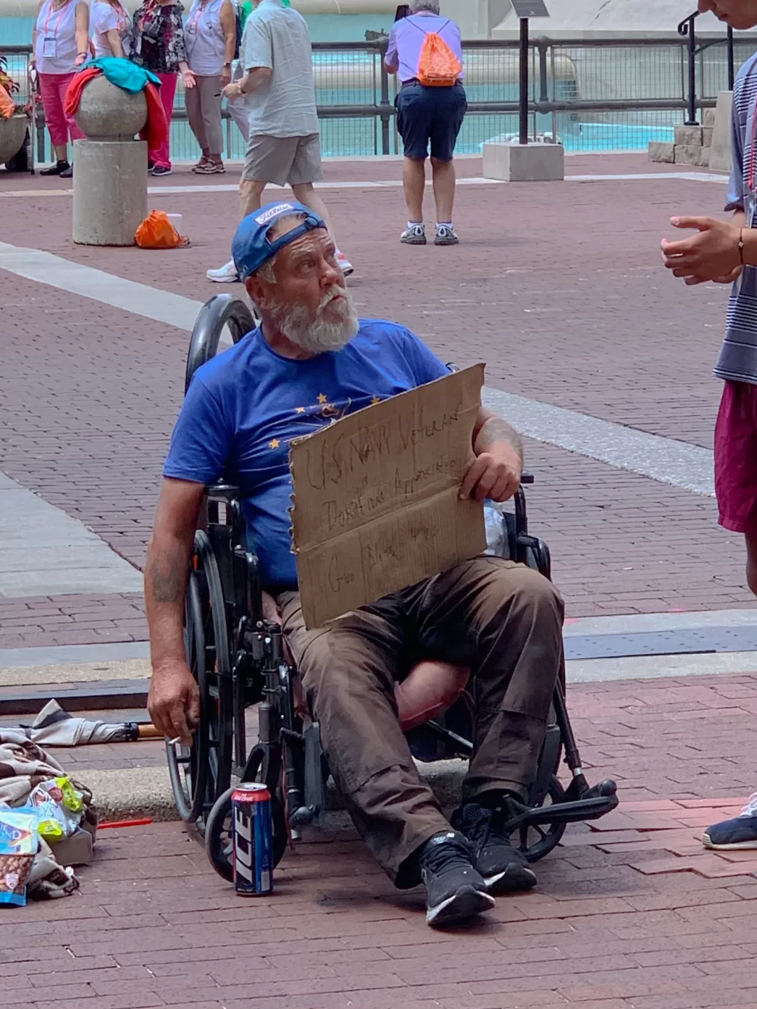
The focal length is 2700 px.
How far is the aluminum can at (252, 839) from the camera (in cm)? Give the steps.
Edges: (251, 782), (253, 895)
True size: about 21.6 cm
Size in the image = sqrt((253 - 251)^2 + (895 - 782)^2) = 113 px
Depth = focal length * true size / size in the image = 2700 * 21.6 / 113 = 516.1 cm
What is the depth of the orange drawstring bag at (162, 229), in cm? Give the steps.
Edges: (134, 239), (190, 239)
True size: about 37.4 cm
Size in the image = 190 - 134 = 56 px
Depth = focal length * true size / size in the image = 2700 * 37.4 / 56 = 1803.2 cm
